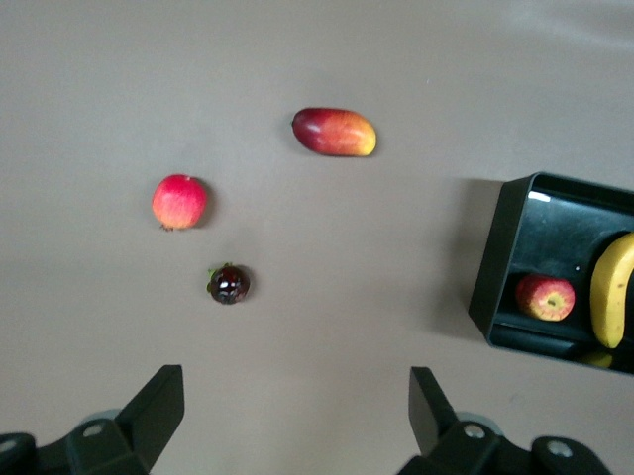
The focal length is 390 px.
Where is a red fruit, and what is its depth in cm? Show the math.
Location: (179, 200)
Opposite edges: (159, 221), (198, 182)
Size in pixels = sqrt((198 - 159)^2 + (221 - 182)^2) = 55 px
Real size ≈ 7.7 cm
Distance from the camera = focal length * real size / size in pixels = 390 * 7.7 / 55 = 54.6 cm
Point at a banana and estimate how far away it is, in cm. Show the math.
Location: (615, 264)
Opposite edges: (601, 343), (617, 239)
Size in pixels = sqrt((617 - 601)^2 + (343 - 239)^2) = 105 px
Real size ≈ 16.6 cm
Distance from the camera = focal length * real size / size in pixels = 390 * 16.6 / 105 = 61.7 cm
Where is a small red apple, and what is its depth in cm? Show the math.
Location: (545, 297)
Opposite edges: (539, 319), (549, 276)
Size in pixels = sqrt((549 - 539)^2 + (319 - 276)^2) = 44 px
Real size ≈ 6.3 cm
Distance from the camera = focal length * real size / size in pixels = 390 * 6.3 / 44 = 55.8 cm
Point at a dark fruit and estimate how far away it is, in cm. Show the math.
Location: (230, 282)
Opposite edges: (209, 281), (249, 287)
Size in pixels = sqrt((249 - 209)^2 + (287 - 281)^2) = 40 px
Real size ≈ 6.0 cm
Distance from the camera = focal length * real size / size in pixels = 390 * 6.0 / 40 = 58.5 cm
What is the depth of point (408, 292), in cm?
61.6
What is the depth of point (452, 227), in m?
0.600
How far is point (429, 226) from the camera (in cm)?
60.0
